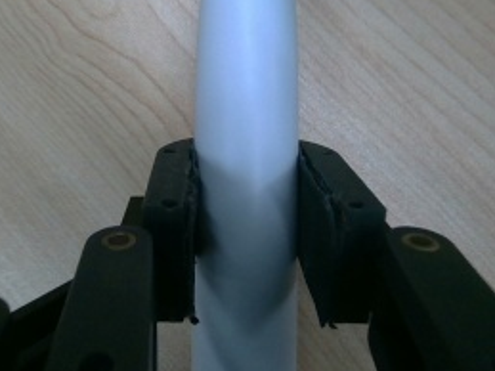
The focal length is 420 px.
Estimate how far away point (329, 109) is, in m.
0.12
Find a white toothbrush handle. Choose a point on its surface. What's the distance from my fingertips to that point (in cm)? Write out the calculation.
Where the fingertips would meet: at (240, 171), depth: about 11.2 cm
White toothbrush handle: at (247, 90), depth: about 8.5 cm
Ahead = object depth - fingertip depth = 8.5 - 11.2 = -2.7 cm
Right of the fingertips: about -0.1 cm
Down from the fingertips: about -1.8 cm
Straight-line distance = sqrt(ahead^2 + right^2 + down^2) = sqrt((-2.7)^2 + (-0.1)^2 + (-1.8)^2) = 3.2 cm
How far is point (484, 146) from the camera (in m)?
0.11
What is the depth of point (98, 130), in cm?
11.9
